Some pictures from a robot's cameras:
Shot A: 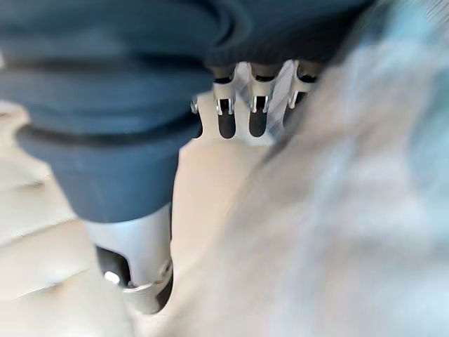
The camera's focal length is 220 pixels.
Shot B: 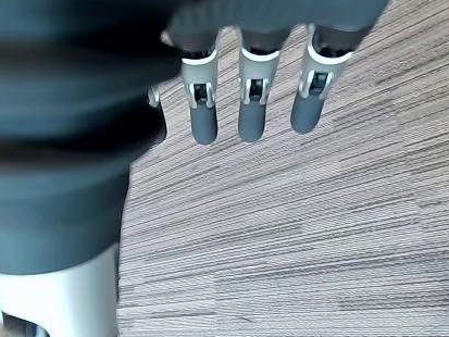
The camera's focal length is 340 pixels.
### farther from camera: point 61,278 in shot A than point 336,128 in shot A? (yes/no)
Yes

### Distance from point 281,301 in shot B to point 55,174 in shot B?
About 70.9 cm

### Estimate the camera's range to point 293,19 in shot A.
About 5.4 cm

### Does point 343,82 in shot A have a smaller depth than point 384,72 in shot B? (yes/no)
Yes

